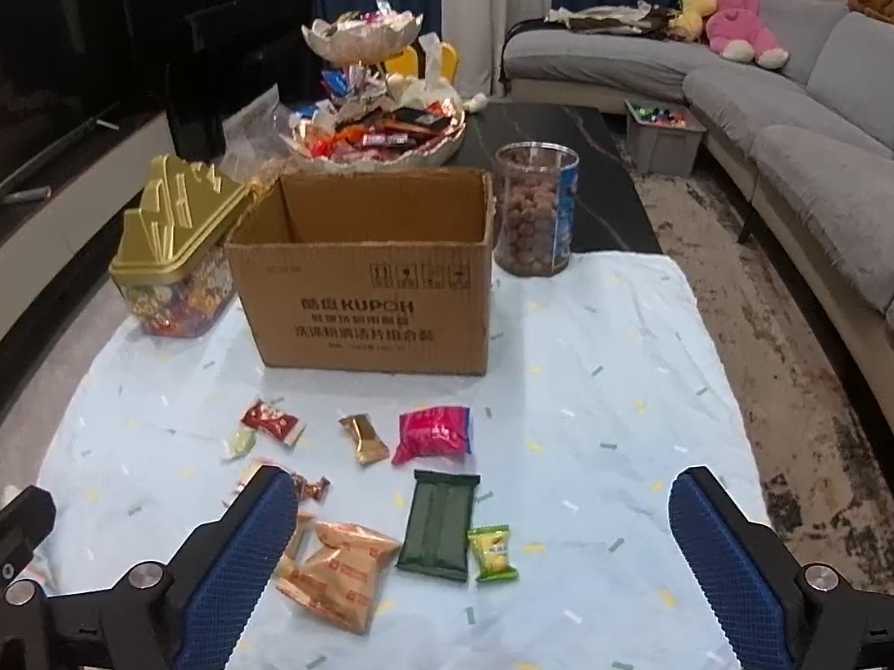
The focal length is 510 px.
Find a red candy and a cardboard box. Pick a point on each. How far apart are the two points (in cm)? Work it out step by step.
Red candy: at (442, 428), depth ≈ 40.6 cm
Cardboard box: at (355, 269), depth ≈ 40.9 cm
Gap across the image ≈ 14.9 cm
Depth gap = 40.9 - 40.6 = 0.3 cm
Distance = √(gap across the image² + depth gap²) = √(14.9² + 0.3²) = 14.9 cm
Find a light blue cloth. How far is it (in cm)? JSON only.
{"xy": [601, 355], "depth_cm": 51.4}
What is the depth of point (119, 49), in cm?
136.7
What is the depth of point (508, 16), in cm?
240.5
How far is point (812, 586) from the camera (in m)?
0.064
